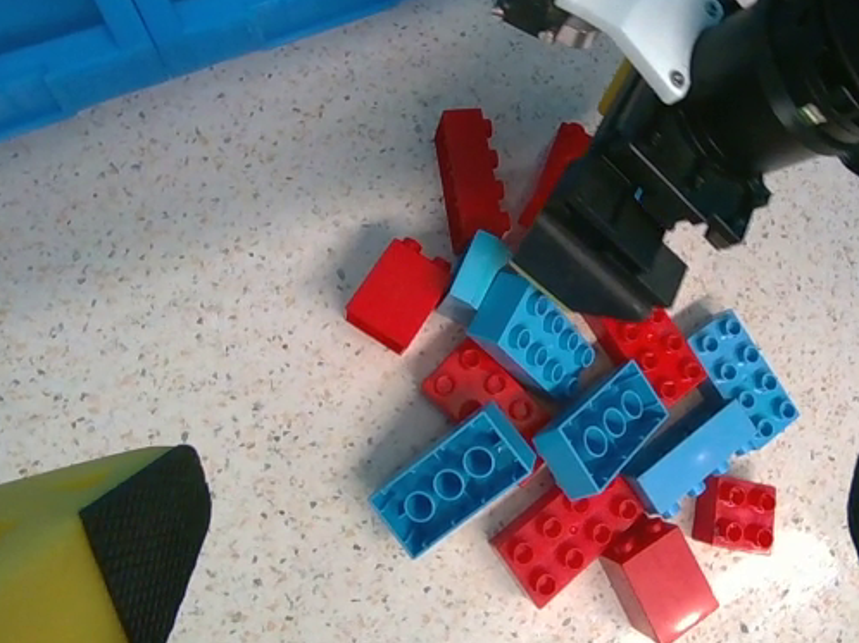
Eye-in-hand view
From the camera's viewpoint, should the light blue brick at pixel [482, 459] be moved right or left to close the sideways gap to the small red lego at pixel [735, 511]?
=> right
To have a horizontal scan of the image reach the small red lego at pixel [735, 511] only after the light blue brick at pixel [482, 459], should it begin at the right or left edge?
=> left
